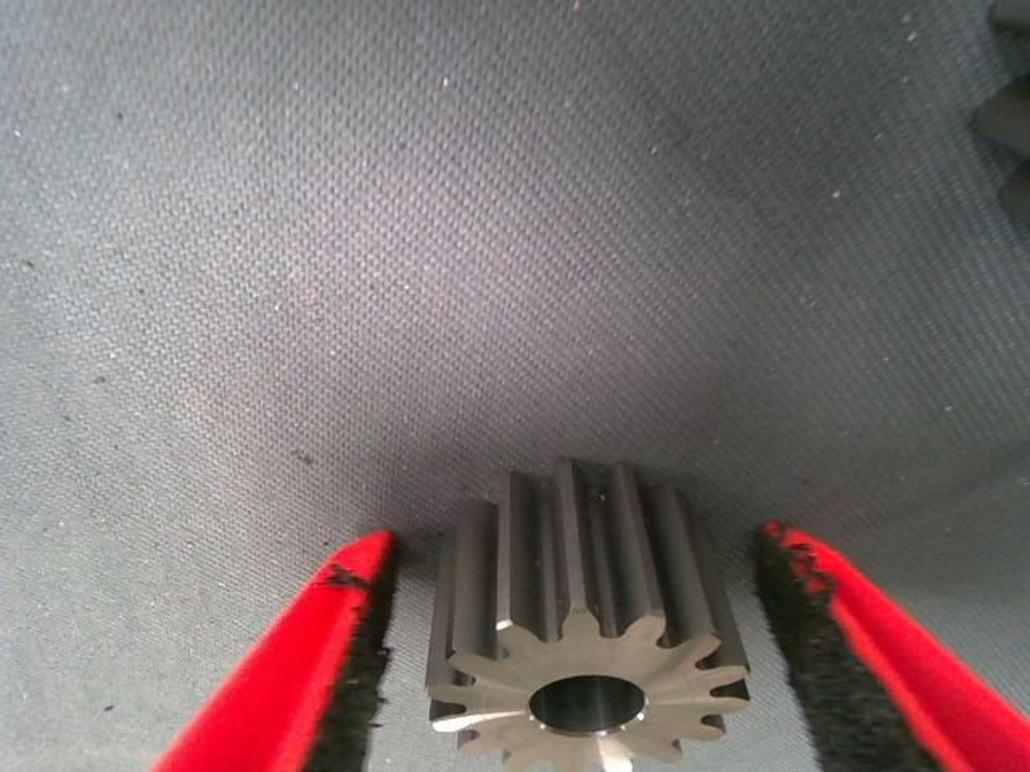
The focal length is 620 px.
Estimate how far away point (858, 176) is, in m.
0.067
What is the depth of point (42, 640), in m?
0.105
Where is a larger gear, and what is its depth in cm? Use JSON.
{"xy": [580, 634], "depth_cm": 7.0}
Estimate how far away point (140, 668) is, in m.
0.109
